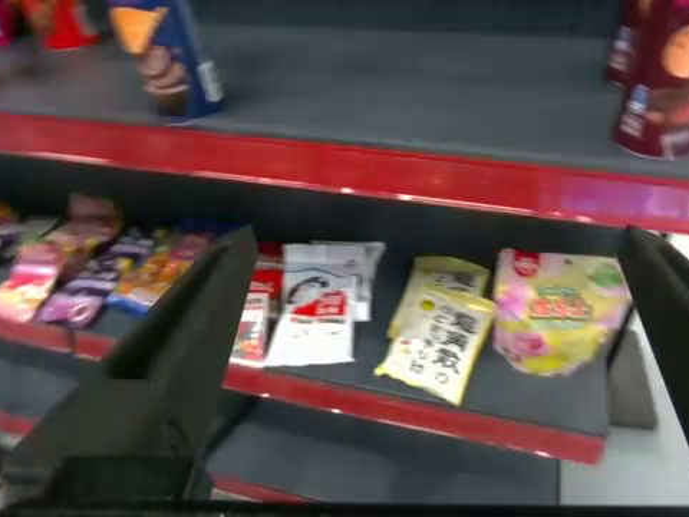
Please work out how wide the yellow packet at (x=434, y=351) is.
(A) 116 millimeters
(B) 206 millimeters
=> A
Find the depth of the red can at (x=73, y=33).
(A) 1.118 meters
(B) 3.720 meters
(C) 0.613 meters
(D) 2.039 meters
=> C
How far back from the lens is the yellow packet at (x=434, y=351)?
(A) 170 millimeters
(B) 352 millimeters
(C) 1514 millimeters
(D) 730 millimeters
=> D
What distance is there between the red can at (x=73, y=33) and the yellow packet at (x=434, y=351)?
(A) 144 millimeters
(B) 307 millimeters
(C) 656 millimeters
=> C
